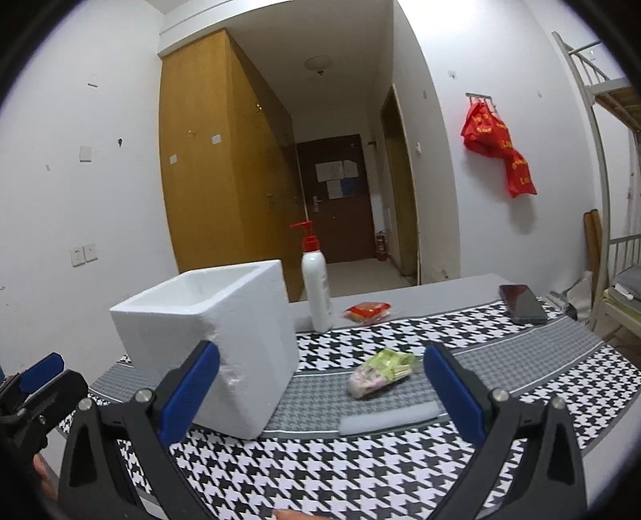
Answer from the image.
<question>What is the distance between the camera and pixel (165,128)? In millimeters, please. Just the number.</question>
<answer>1276</answer>
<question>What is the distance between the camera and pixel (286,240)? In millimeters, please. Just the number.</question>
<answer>2486</answer>
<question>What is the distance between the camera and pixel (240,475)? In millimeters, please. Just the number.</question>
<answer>170</answer>
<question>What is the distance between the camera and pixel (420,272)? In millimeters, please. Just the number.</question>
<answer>2146</answer>
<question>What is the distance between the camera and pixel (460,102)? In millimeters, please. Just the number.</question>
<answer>1003</answer>
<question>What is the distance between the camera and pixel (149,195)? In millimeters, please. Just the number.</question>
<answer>1268</answer>
